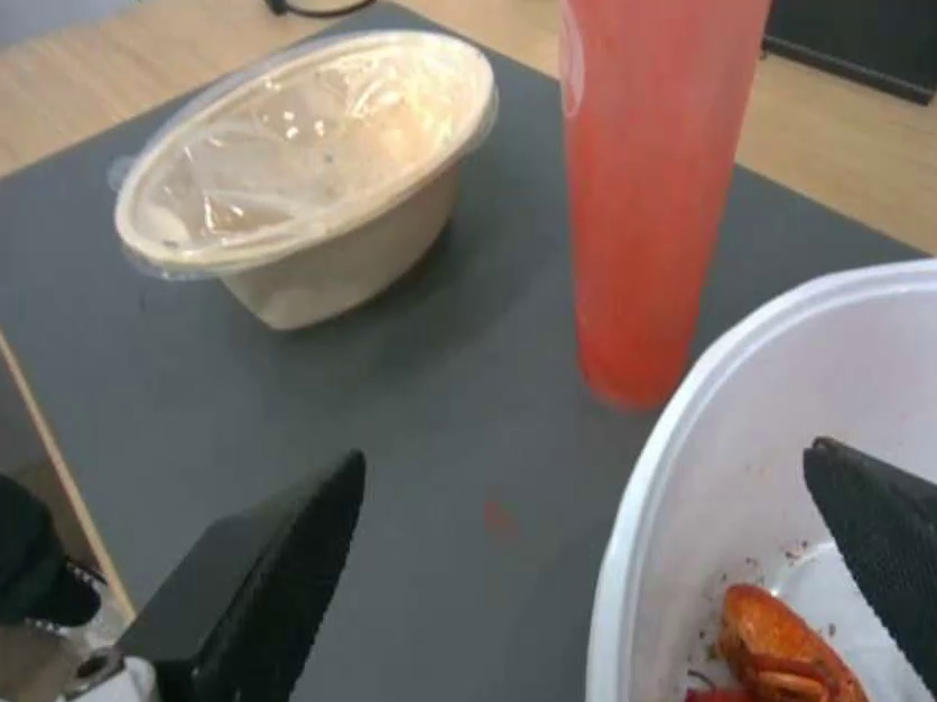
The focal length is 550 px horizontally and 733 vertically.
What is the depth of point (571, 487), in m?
0.263
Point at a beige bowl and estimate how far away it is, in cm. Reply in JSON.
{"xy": [304, 169], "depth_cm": 34.2}
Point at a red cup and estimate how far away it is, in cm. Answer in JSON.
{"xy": [650, 190], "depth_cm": 19.9}
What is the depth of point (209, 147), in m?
0.306
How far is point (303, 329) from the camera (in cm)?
32.7
